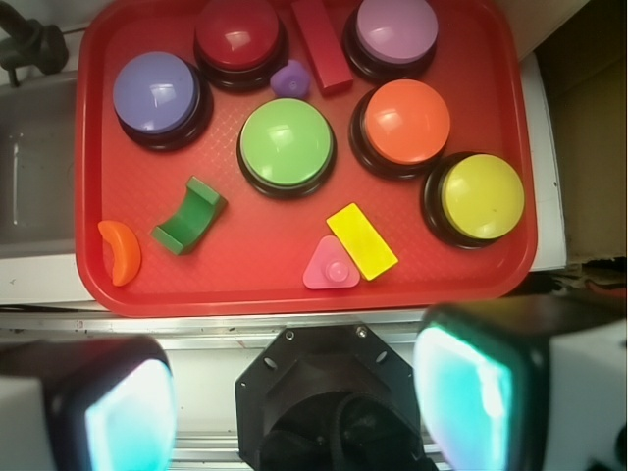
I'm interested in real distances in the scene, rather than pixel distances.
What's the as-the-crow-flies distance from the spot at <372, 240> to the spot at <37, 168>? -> 31.7 cm
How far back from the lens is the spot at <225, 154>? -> 28.5 cm
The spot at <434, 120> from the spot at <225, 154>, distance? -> 17.9 cm
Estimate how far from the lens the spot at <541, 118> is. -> 32.2 cm
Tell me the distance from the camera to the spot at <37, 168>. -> 28.9 cm
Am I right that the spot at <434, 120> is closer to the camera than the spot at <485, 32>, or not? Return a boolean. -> true
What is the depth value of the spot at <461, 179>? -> 26.1 cm
